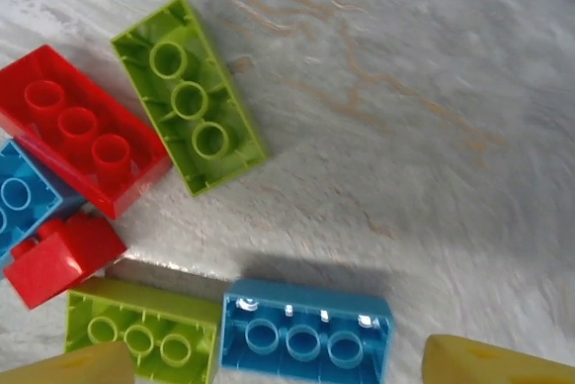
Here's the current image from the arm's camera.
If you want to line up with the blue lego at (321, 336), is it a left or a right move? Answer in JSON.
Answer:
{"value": "right"}
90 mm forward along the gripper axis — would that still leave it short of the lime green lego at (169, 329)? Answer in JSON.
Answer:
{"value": false}
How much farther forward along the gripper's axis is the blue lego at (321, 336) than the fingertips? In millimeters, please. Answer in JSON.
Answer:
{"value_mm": 47}
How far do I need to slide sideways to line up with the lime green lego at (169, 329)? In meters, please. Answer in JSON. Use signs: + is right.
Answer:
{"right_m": -0.045}
